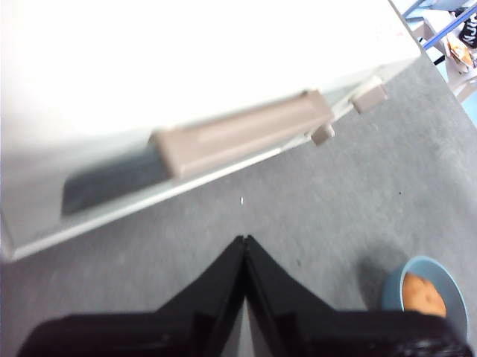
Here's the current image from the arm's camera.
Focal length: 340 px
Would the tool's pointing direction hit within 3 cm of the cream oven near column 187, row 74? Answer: No.
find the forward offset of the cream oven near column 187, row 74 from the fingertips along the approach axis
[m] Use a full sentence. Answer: Depth-wise, along the approach, the cream oven near column 187, row 74 lies in front of the fingers by 0.087 m.
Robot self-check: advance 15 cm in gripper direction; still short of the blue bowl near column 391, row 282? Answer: Yes.
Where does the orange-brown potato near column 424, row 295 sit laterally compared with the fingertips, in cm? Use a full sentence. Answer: Lining my fingers up with the orange-brown potato near column 424, row 295 takes a sideways move of 21.5 cm right.
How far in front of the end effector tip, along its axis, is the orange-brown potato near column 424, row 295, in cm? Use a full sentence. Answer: In the gripper's forward direction, the gap from the tips to the orange-brown potato near column 424, row 295 measures 22.8 cm.
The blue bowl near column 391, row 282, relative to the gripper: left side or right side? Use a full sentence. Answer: Compared with the jaws, the blue bowl near column 391, row 282 is off to the right.
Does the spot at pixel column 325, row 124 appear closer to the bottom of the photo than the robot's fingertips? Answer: No.
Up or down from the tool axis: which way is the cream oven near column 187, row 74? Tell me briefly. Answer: It's up.
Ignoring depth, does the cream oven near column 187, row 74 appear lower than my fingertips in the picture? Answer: No.
